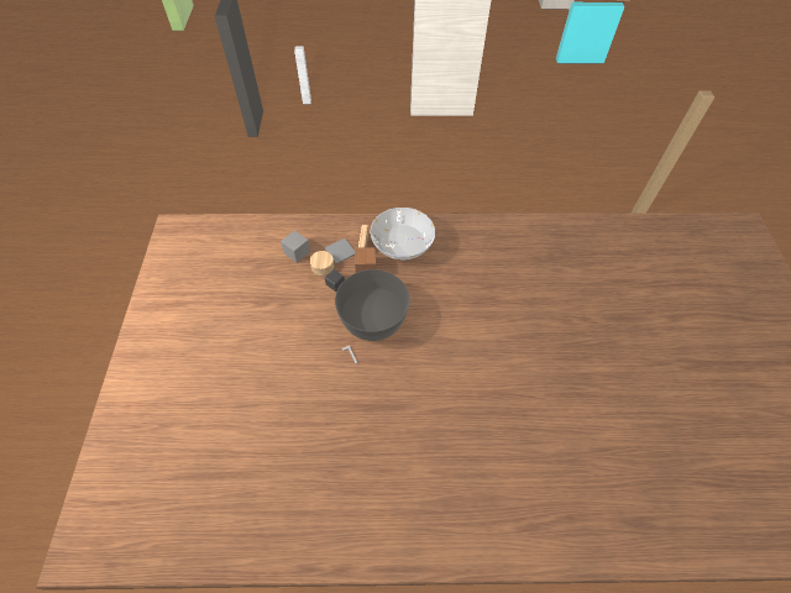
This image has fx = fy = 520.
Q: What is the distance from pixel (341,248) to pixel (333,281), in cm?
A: 10.2 centimetres
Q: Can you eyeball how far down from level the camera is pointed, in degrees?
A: 56 deg
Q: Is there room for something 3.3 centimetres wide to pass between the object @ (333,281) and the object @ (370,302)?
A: no
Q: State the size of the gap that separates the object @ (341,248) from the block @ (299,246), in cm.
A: 3.1 centimetres
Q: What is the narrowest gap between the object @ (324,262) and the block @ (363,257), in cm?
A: 4.4 centimetres
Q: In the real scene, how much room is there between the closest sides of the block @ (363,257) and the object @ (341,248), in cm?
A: 1.4 centimetres
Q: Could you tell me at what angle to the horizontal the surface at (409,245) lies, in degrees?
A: 0 deg
